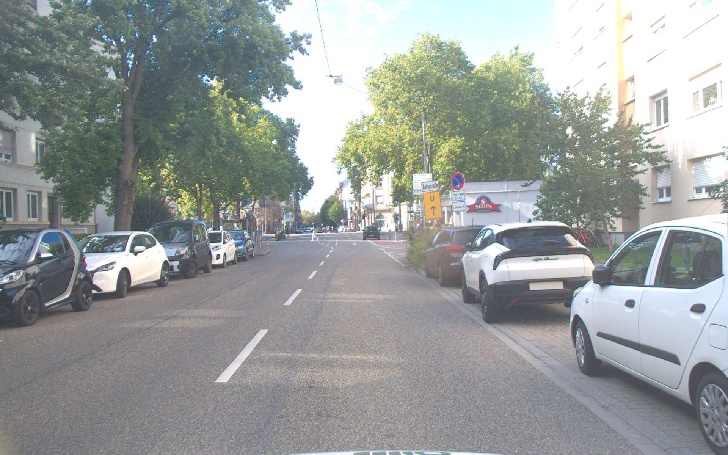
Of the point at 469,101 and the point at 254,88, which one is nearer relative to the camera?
the point at 254,88

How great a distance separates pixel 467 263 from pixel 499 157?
146ft

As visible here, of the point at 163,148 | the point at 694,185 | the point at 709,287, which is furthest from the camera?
the point at 163,148

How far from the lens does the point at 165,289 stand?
16.1 metres

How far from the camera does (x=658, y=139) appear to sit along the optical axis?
24.3 metres

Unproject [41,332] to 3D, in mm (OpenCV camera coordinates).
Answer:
(-4981, 1572, 9282)

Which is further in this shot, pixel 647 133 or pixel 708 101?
pixel 647 133

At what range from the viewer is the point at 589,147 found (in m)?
21.7

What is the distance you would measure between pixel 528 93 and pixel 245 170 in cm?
3548

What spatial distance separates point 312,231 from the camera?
202 feet

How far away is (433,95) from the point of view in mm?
51873

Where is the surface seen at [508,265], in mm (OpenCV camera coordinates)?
(2121, 615, 9376)

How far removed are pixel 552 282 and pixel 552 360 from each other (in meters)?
2.34

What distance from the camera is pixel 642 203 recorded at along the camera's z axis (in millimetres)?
26134

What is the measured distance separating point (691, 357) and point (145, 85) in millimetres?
27112

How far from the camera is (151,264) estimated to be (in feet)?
50.4

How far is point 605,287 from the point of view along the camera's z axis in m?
5.99

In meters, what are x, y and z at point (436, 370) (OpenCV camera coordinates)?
(0.73, 1.53, 6.67)

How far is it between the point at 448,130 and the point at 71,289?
4726 cm

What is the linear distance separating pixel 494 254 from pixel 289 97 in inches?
830

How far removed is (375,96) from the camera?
55443 mm

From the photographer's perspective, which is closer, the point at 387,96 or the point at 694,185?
the point at 694,185

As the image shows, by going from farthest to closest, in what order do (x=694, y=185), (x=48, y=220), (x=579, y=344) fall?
(x=48, y=220) → (x=694, y=185) → (x=579, y=344)
